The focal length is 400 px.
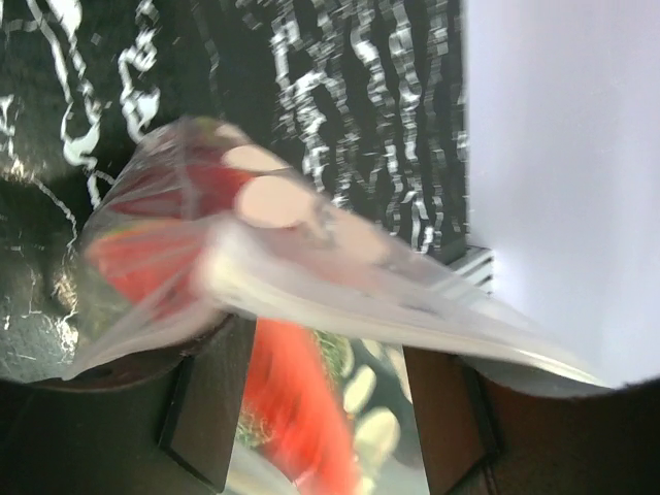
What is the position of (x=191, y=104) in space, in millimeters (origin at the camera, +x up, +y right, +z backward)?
(102, -98, -279)

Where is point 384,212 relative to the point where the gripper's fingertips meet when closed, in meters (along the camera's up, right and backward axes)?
(0.061, 0.059, -0.285)

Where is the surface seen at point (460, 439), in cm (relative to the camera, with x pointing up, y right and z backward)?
(-3.8, 2.6, -8.1)

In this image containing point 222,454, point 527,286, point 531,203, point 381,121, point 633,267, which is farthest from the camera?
point 527,286

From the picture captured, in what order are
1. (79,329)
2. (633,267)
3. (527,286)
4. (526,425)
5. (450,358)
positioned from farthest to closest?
(527,286), (633,267), (79,329), (450,358), (526,425)

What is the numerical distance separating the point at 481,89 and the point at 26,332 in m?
0.53

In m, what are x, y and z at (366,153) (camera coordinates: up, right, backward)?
(0.098, 0.035, -0.402)

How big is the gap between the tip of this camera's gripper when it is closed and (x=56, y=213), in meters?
0.19

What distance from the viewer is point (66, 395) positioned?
0.04 m

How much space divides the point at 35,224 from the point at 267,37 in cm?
20.9

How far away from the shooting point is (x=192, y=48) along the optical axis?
0.27 meters

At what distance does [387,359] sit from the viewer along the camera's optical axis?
0.38 m

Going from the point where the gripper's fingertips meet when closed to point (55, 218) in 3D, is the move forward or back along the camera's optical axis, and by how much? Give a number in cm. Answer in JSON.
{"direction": "forward", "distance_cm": 8.7}

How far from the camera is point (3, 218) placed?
0.22 m

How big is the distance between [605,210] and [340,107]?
35.5 cm

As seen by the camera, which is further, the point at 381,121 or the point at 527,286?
the point at 527,286

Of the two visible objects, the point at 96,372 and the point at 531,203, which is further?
the point at 531,203

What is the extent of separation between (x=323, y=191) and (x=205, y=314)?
0.27m

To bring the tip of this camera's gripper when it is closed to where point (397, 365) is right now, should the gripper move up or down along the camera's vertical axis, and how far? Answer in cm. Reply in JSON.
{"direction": "down", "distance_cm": 9.1}

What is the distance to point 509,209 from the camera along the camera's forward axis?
570mm

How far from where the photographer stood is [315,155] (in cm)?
35.9

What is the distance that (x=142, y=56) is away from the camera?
0.25 metres

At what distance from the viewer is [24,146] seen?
221mm

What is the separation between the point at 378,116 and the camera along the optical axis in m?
0.41

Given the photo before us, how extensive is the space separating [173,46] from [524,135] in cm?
43.8

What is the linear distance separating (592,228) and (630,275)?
0.234 feet

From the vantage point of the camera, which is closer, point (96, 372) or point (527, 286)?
point (96, 372)
